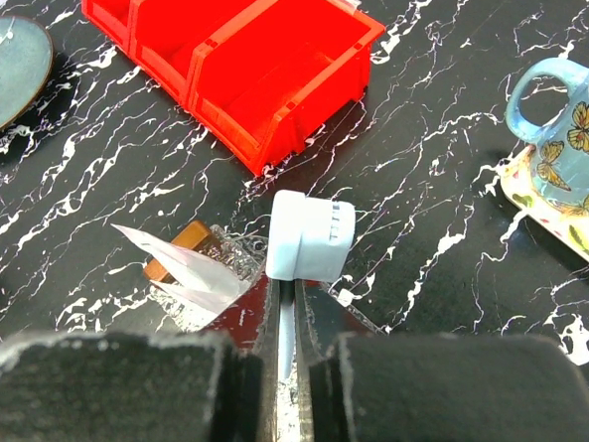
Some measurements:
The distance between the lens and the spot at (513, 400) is 31 mm.
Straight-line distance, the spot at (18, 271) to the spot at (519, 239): 502 mm.
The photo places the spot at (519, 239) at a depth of 351 mm.
